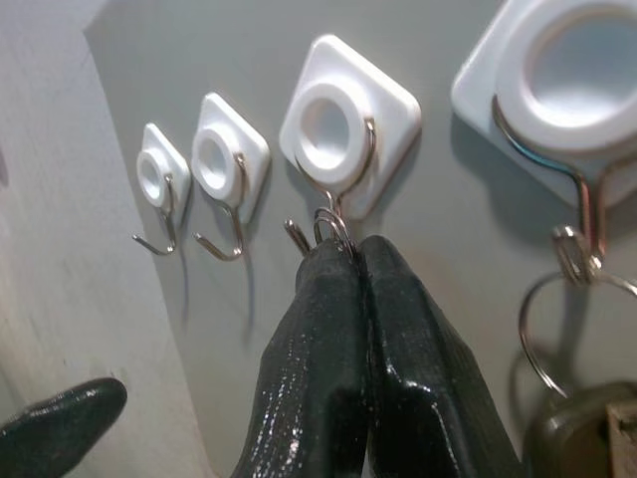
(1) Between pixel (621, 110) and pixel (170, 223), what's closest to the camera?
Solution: pixel (621, 110)
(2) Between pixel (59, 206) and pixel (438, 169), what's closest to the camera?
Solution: pixel (438, 169)
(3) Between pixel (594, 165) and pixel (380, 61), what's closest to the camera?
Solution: pixel (594, 165)
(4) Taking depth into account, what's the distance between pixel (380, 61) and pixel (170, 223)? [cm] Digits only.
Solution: 15.0
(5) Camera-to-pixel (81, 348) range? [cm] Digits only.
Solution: 48.4
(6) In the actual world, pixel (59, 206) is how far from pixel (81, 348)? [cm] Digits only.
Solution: 19.1
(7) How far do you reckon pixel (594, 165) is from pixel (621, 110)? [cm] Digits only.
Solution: 1.1
